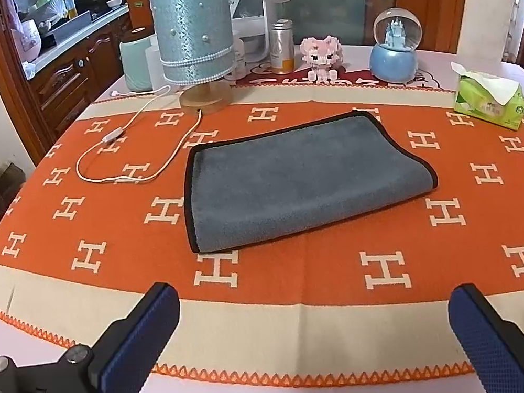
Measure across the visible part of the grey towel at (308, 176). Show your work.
True size ≈ 29.7 cm
Edges: (184, 204), (413, 154)
Size in pixels = sqrt((413 - 184)^2 + (204 - 154)^2) = 234 px
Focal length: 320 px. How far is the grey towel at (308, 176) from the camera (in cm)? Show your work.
Distance from the camera = focal length * true size / size in pixels = 320 * 29.7 / 234 = 40.6 cm
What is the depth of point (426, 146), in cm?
46.4
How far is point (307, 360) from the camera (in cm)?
25.2
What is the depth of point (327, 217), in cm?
35.0
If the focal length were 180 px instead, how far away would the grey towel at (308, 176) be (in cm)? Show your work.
Distance from the camera = focal length * true size / size in pixels = 180 * 29.7 / 234 = 22.8 cm
